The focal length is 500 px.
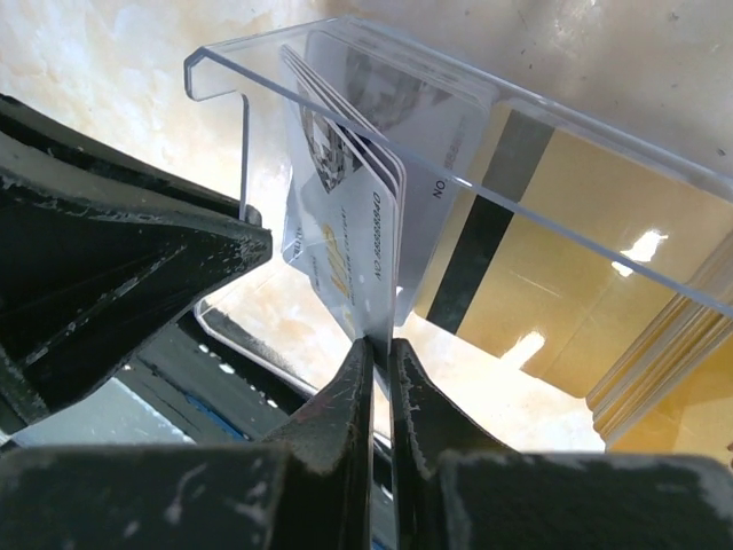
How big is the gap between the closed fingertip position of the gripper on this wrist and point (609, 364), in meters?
0.075

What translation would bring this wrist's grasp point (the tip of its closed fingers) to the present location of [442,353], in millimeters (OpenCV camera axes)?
(27, 12, 63)

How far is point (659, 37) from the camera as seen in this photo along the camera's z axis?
0.380 feet

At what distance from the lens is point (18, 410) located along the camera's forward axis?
0.393 ft

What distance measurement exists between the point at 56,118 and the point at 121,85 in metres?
0.062

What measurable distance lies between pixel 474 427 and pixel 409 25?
118 mm

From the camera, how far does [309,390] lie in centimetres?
27.7

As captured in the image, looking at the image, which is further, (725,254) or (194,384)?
(194,384)

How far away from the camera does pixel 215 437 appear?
0.359m

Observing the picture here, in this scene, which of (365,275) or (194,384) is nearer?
(365,275)

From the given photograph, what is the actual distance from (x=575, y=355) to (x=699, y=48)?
0.321 feet

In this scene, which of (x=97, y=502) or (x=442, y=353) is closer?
(x=97, y=502)

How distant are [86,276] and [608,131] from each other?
14.1 cm

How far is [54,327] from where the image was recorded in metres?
0.121

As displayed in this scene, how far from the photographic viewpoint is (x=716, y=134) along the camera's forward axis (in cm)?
12.0

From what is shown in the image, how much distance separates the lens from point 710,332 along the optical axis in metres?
0.119

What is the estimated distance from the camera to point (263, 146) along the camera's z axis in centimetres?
19.9

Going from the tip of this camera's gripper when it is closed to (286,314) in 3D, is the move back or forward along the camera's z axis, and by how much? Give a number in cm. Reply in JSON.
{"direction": "forward", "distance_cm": 10.3}

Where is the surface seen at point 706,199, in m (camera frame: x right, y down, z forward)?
(0.090, -0.020, 0.124)

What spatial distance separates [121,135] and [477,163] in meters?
0.180

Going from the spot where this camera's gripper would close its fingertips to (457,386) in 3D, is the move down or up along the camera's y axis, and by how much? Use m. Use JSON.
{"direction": "down", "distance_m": 0.028}

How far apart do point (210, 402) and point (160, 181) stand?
0.237 metres

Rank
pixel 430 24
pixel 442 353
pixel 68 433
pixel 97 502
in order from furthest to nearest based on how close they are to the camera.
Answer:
pixel 68 433 > pixel 442 353 > pixel 430 24 > pixel 97 502

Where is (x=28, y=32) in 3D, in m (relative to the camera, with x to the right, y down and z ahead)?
(-0.152, -0.110, 0.233)

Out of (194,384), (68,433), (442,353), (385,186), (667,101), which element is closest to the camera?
(385,186)

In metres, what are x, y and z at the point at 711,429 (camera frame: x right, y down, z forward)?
(0.098, 0.044, 0.133)

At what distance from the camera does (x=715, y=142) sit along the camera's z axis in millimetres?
121
